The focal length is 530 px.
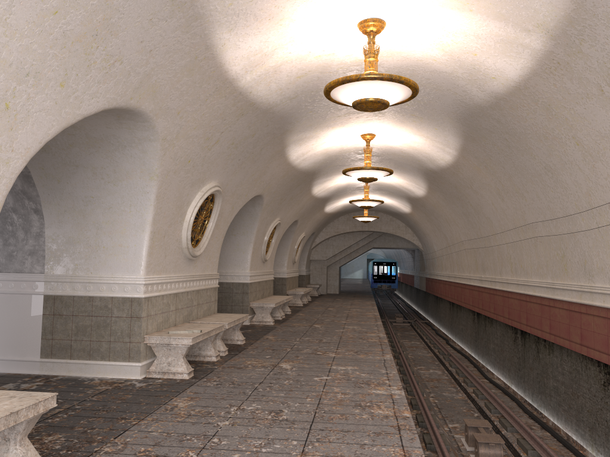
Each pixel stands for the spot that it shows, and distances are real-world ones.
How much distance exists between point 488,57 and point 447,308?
14553mm

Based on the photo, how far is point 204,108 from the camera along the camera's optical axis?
6.10 metres

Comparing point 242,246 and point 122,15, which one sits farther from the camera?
point 242,246

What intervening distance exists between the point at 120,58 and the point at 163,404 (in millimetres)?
3270

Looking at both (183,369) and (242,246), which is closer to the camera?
(183,369)

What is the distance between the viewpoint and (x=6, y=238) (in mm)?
6657

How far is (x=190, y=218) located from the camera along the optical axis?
757 centimetres

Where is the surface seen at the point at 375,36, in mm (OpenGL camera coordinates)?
(757, 2060, -5664)

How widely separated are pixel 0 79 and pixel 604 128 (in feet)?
17.4

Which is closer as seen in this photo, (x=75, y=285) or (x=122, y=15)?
(x=122, y=15)

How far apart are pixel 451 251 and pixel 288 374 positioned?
37.7ft

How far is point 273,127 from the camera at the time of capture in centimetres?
822

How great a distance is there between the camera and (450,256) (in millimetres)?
17561

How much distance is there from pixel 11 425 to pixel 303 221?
49.8 feet

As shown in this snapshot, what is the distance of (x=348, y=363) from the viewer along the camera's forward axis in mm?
7615

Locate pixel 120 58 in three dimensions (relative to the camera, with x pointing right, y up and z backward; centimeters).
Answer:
(-150, 138, -427)

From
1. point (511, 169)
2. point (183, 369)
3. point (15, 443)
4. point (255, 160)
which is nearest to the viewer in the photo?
point (15, 443)

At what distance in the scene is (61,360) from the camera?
6458 mm

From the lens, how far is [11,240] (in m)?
6.65

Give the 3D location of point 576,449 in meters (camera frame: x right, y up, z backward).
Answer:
(3.58, -2.92, -6.97)

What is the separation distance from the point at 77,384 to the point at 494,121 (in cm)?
631

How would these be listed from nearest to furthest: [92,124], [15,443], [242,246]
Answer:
[15,443], [92,124], [242,246]

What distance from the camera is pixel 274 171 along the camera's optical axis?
10.5 metres
